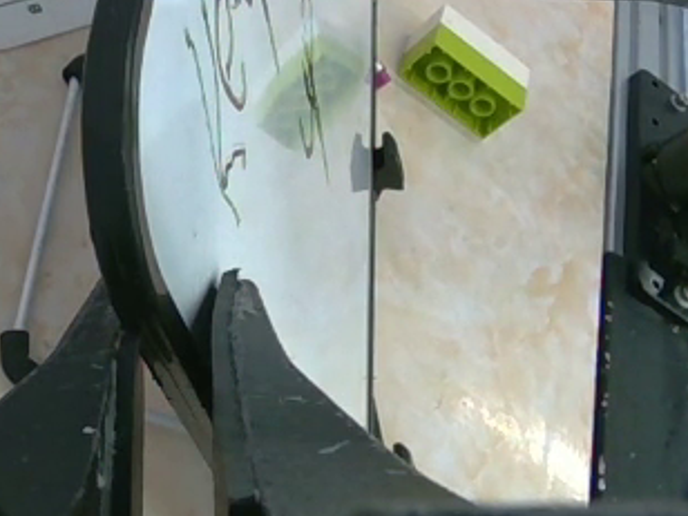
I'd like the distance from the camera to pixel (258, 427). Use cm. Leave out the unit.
9.1

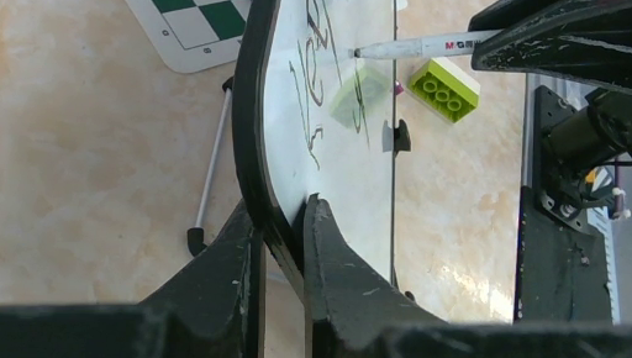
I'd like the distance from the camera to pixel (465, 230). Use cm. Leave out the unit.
49.4

